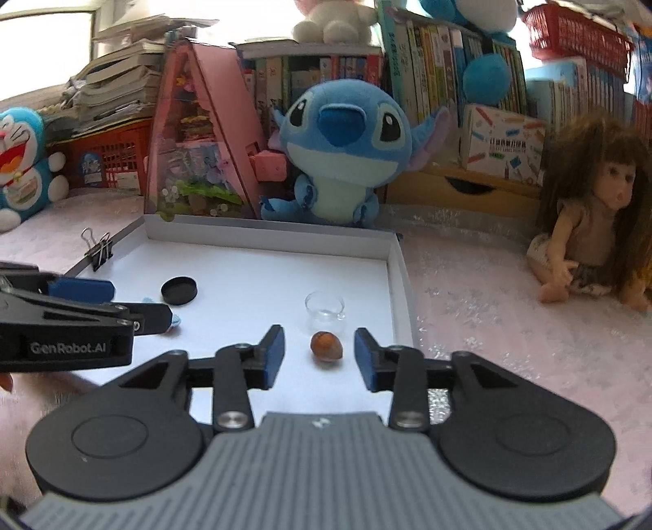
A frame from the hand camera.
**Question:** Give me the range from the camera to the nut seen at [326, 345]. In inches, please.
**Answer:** About 7.7 inches.

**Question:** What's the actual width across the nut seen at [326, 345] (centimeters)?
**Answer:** About 2.2 centimeters.

